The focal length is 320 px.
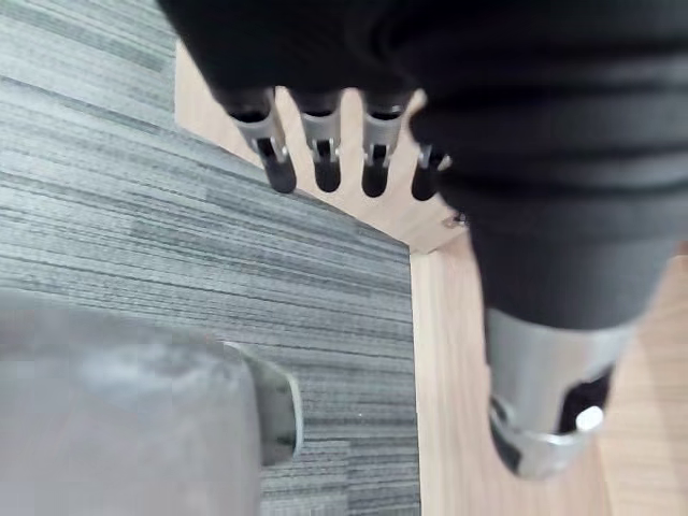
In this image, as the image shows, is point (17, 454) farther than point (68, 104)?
No

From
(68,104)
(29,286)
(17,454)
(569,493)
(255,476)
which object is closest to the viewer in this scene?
(17,454)

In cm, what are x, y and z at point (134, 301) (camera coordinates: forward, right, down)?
(38.4, -25.7, 4.1)

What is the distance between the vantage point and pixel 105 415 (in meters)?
0.07

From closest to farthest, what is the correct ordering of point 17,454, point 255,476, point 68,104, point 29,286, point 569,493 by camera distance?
point 17,454, point 255,476, point 29,286, point 68,104, point 569,493

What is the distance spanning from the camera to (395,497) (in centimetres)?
45.2

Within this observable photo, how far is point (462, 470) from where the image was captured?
46.2 centimetres

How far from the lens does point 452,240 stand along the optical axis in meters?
0.52

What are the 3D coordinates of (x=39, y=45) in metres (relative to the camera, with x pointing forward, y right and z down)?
(0.425, -0.420, -0.295)

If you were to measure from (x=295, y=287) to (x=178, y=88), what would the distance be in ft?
0.92

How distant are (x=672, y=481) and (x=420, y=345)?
0.42 metres

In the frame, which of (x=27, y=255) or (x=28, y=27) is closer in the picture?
(x=27, y=255)

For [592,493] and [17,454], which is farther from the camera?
[592,493]

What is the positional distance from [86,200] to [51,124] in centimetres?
11.1

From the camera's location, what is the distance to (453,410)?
0.49m

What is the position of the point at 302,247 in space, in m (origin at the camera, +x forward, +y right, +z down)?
(0.512, -0.080, -0.030)

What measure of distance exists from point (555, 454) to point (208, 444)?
0.07 meters

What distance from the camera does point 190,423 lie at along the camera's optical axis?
3.01 inches

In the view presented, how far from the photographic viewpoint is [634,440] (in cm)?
53.2

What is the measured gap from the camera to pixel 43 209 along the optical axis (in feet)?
1.21

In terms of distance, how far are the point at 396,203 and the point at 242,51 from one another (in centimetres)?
41.0

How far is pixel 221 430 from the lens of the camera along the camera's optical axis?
0.08 meters

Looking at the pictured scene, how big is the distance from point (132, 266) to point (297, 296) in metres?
0.21
